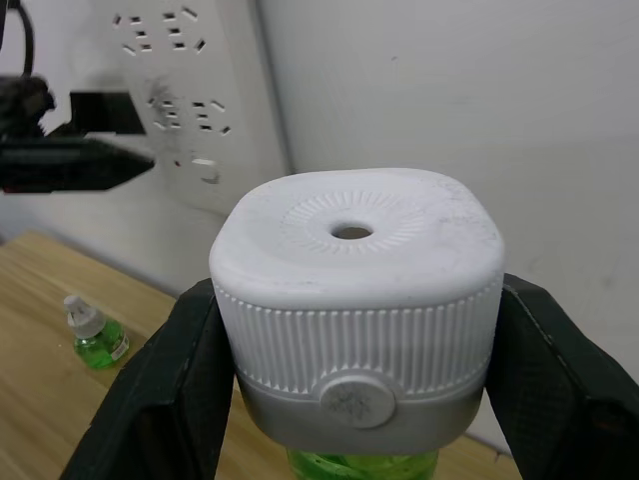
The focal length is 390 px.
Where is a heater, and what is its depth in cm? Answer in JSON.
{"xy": [355, 291], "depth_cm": 6.1}
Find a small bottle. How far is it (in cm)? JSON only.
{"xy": [90, 331], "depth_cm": 35.6}
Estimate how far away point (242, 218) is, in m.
0.085
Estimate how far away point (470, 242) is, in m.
0.069
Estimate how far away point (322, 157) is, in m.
0.236
